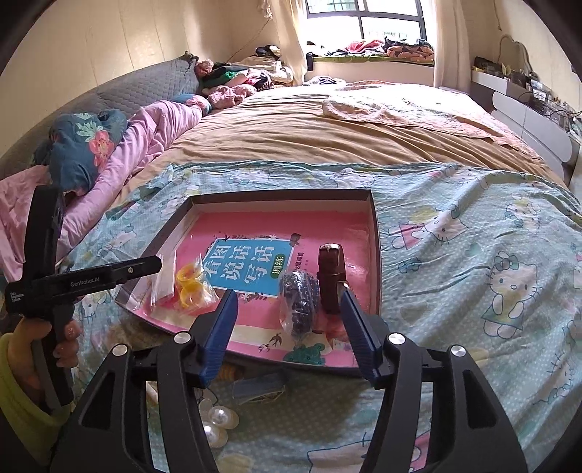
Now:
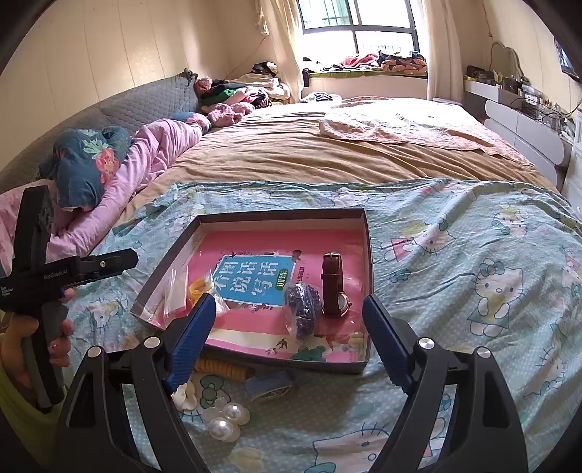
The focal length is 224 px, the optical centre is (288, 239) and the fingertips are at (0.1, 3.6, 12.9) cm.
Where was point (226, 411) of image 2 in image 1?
[211, 415]
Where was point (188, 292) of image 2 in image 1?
[176, 278]
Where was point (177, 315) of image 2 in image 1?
[164, 304]
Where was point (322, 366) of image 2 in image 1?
[320, 368]
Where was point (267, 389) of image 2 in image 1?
[258, 393]
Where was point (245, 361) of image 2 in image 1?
[235, 358]
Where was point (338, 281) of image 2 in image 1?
[339, 272]
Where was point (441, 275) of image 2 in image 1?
[454, 267]
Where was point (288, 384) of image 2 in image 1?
[281, 388]
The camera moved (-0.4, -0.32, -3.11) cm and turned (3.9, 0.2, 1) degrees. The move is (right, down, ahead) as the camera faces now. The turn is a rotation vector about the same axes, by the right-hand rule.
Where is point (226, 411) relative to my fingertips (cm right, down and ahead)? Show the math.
Same point in image 1: (211, 415)
Lens distortion: too large to triangulate
Estimated depth ≈ 15.3 cm
Right of the camera ≈ -5.7 cm
Down from the camera ≈ 15.7 cm
Offset = (right, down, depth) - fingertips = (-5.7, 15.7, 15.3) - (0.1, 3.6, 12.9) = (-5.8, 12.1, 2.4) cm
Between the fingers? no
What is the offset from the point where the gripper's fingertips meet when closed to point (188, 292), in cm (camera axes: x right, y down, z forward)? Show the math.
Same point in image 1: (176, 278)
Lens distortion: too large to triangulate
Estimated depth ≈ 28.0 cm
Right of the camera ≈ -13.8 cm
Down from the camera ≈ 7.3 cm
Offset = (right, down, depth) - fingertips = (-13.8, 7.3, 28.0) - (0.1, 3.6, 12.9) = (-13.9, 3.7, 15.1) cm
Between the fingers? no
